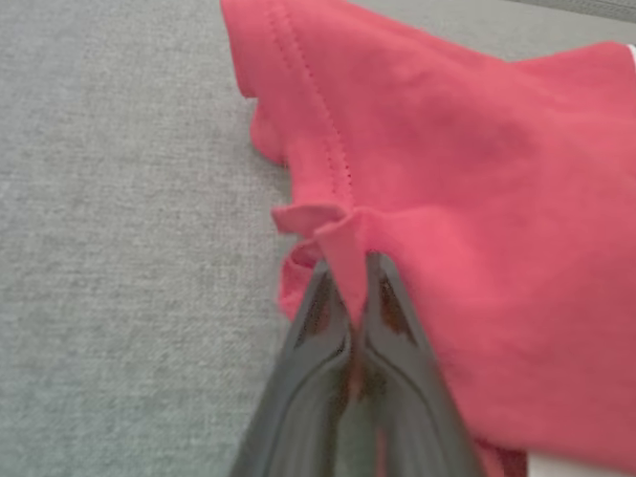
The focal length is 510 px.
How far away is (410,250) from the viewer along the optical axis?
0.109 metres

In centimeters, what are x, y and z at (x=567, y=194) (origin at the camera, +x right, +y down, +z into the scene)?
(5.2, -0.9, 10.2)

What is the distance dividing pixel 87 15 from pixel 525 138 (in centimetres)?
17.1

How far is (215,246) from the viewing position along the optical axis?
130 mm

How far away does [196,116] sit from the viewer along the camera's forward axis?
16.2 centimetres

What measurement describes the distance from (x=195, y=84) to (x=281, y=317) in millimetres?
95

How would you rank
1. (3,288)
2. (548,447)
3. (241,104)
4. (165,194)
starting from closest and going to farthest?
1. (548,447)
2. (3,288)
3. (165,194)
4. (241,104)

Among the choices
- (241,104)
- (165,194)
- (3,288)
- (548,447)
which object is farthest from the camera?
(241,104)

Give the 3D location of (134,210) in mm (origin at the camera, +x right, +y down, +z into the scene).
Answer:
(-46, -7, 134)

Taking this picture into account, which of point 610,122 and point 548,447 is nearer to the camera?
point 548,447

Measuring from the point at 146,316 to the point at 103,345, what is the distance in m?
0.010

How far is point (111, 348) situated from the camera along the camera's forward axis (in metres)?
0.110

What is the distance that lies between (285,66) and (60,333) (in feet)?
0.264

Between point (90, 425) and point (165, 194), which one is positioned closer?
point (90, 425)

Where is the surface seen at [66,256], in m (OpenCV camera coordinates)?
(-0.058, 0.004, 0.122)

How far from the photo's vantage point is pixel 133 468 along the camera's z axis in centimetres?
9.6

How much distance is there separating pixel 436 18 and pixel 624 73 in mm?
108

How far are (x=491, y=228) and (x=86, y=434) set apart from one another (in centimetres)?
9.0

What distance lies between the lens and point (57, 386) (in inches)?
4.08

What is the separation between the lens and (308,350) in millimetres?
78

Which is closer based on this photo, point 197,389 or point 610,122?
point 197,389

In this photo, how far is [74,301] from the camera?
11.5 centimetres

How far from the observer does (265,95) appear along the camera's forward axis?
0.134 metres
